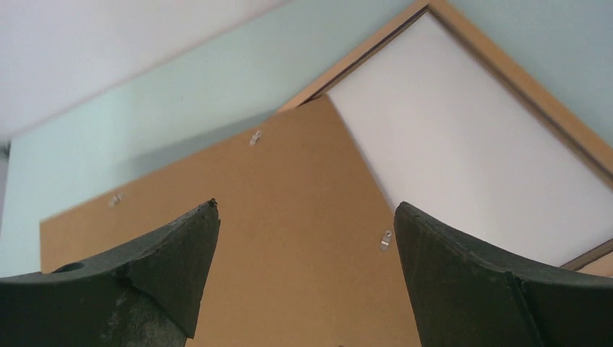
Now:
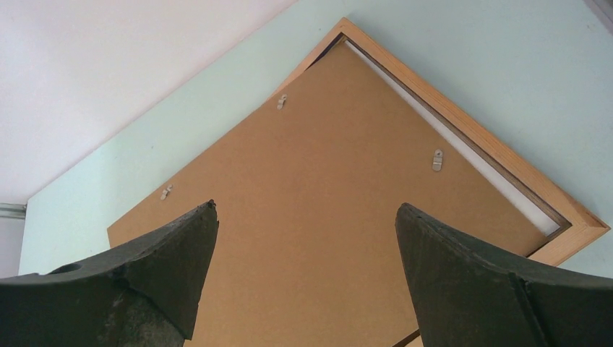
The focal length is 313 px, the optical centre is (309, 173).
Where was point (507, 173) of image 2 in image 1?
[599, 168]
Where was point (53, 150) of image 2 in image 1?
[57, 87]
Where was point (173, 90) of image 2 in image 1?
[210, 39]
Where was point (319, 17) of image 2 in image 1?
out of view
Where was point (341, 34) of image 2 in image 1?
[427, 6]
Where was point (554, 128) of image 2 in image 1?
out of view
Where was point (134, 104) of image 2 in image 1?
[164, 48]
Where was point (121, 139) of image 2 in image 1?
[140, 86]
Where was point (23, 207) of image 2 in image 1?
[5, 147]
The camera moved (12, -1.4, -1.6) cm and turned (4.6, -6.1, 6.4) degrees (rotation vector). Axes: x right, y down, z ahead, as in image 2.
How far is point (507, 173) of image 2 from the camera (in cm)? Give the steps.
In image 1: (599, 168)
Lens distortion: small
With the camera's turn undone = (599, 168) rotated by (-4.6, 6.1, -6.4) degrees = (666, 156)
Shift in x = 666 − 507 = 159 px
Pixels from centre = 666 − 309 = 357 px
Depth = (focal length × move right − pixels from centre × move ahead) ÷ shift = (313 × 12 − 357 × (-1.6)) ÷ 159 = (3756 − (-571.2)) ÷ 159 = 4327.2 ÷ 159 = 27.2 cm
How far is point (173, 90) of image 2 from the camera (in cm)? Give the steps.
In image 1: (210, 39)
Lens distortion: small
With the camera's turn undone = (210, 39) rotated by (-4.6, 6.1, -6.4) degrees = (236, 80)
Shift in x = 236 − 173 = 63 px
Pixels from centre = 236 − 309 = -73 px
Depth = (focal length × move right − pixels from centre × move ahead) ÷ shift = (313 × 12 − (-73) × (-1.6)) ÷ 63 = (3756 − 116.8) ÷ 63 = 3639.2 ÷ 63 = 57.8 cm
